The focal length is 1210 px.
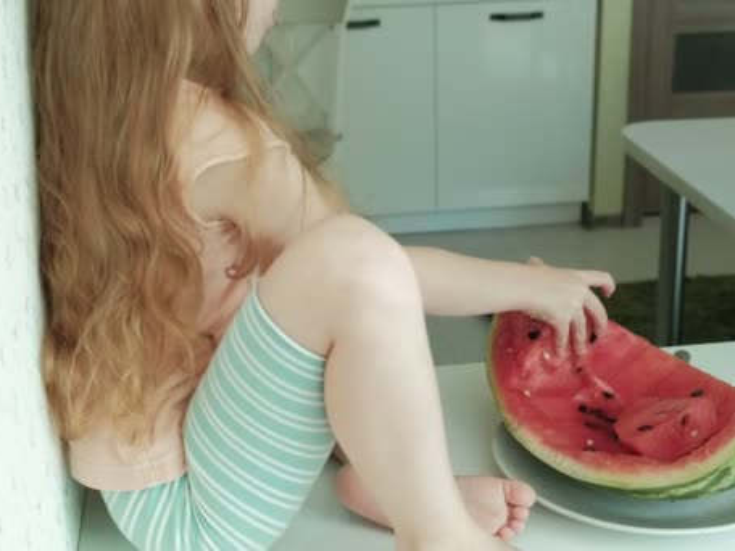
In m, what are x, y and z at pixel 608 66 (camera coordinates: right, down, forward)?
(0.65, -0.56, 3.25)

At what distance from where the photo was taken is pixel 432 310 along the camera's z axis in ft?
3.50

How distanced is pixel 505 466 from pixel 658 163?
0.67m

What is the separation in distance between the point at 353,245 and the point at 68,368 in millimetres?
229

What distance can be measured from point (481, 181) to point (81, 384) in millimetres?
2495

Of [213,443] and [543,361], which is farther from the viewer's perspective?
[543,361]

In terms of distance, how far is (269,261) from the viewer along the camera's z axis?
3.40 feet

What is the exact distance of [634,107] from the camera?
3308mm

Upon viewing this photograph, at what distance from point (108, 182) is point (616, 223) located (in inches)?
103

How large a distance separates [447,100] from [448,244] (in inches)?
15.2

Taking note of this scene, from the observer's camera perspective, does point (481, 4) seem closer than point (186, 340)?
No

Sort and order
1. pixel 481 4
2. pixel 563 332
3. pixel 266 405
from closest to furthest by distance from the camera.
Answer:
pixel 266 405 < pixel 563 332 < pixel 481 4

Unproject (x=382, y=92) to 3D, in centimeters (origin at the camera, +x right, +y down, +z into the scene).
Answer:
(4, -48, 317)

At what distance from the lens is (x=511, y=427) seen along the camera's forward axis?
105cm

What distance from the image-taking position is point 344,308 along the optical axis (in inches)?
33.7

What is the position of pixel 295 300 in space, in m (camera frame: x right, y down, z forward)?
(-0.05, 0.02, 0.87)

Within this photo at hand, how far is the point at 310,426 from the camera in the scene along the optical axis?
36.5 inches

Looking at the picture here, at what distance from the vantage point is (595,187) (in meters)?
3.36

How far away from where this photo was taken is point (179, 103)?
965mm

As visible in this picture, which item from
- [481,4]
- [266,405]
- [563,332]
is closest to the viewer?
[266,405]

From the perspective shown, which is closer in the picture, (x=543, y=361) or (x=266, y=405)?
(x=266, y=405)

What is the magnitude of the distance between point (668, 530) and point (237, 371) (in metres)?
0.36

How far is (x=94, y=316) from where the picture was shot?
93 cm
